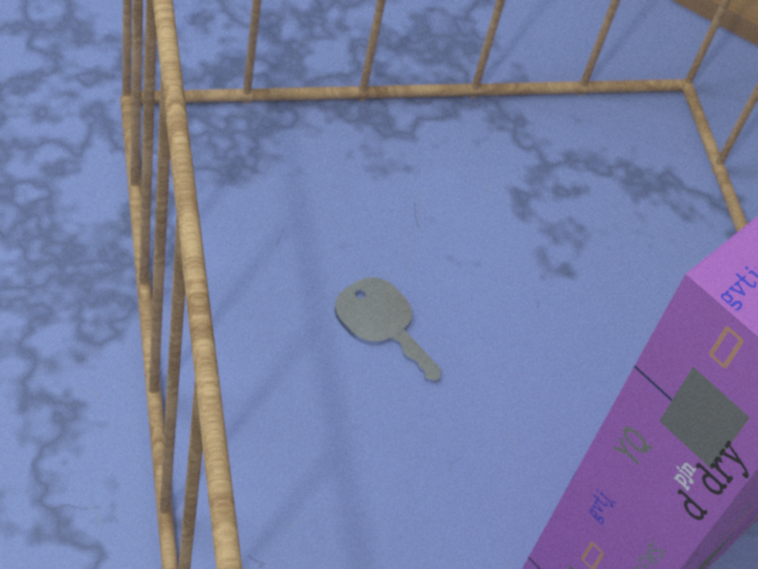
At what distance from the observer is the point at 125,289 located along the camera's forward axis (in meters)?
0.520

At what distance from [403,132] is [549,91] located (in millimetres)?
69

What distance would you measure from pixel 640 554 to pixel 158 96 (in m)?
0.276

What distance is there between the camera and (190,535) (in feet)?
1.230

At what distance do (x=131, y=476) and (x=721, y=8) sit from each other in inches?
11.94

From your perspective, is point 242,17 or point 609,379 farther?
point 242,17

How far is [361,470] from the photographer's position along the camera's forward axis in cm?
49.1

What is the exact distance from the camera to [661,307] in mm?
552

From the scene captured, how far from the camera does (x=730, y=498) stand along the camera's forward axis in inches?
14.18

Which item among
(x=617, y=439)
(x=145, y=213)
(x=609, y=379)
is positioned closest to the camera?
(x=617, y=439)

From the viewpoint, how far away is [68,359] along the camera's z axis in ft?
1.637

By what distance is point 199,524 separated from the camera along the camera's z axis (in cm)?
47.1

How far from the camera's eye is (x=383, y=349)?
52.1 cm

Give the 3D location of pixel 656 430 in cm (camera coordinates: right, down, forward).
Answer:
(7.2, 3.8, 36.9)

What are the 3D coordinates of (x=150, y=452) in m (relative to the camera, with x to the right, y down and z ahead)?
(-0.077, 0.057, 0.483)

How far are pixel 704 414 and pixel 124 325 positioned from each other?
235 millimetres

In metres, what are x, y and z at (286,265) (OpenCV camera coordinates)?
(-0.035, -0.007, 0.537)

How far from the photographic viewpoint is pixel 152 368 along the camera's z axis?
47.7 centimetres

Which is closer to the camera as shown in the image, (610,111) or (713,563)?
(713,563)

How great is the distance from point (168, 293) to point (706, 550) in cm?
21.5

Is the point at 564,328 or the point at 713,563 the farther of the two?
the point at 564,328

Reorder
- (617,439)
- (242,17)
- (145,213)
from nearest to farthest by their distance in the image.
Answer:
1. (617,439)
2. (145,213)
3. (242,17)

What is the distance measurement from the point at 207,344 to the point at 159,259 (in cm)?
12.6
